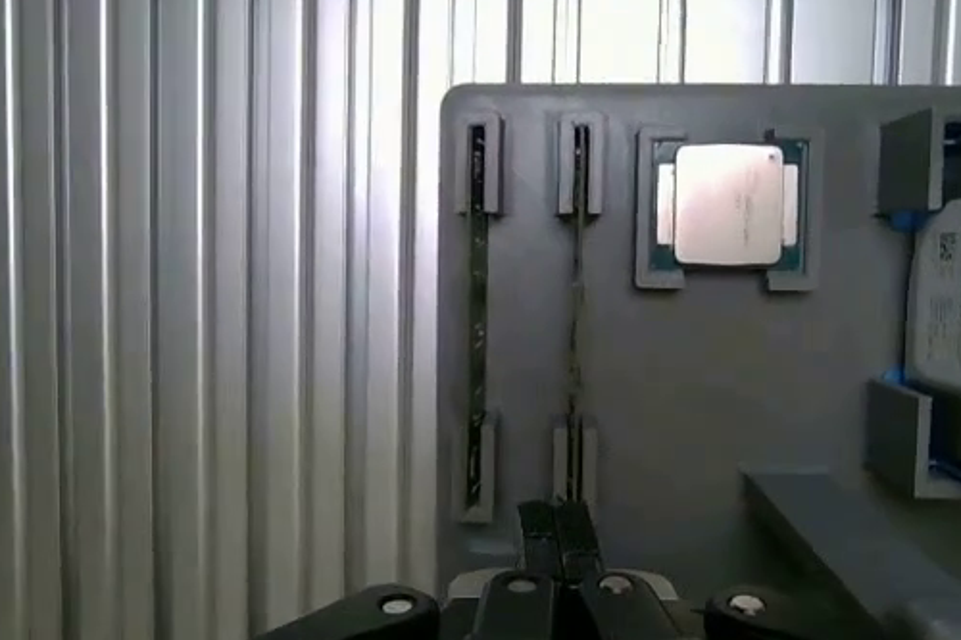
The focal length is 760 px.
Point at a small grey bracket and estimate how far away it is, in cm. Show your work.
Position in the image: (898, 410)
Edge pixels: (876, 378), (927, 498)
Apparent size = √((927 - 876)² + (498 - 378)²) = 130 px
Real size ≈ 4.6 cm
Distance from the camera = focal length × real size / apparent size = 760 × 4.6 / 130 = 26.9 cm
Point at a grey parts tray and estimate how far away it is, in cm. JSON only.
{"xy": [714, 371], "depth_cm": 28.1}
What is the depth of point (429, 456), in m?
0.301
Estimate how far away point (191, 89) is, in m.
0.299
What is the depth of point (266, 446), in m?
0.304
